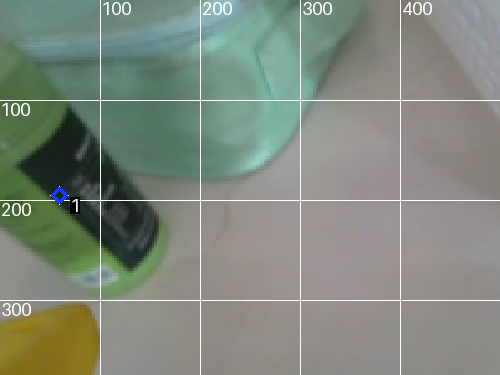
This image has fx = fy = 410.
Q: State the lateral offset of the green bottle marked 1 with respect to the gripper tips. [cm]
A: 8.9 centimetres to the left
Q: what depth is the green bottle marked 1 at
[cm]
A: 15.0 centimetres
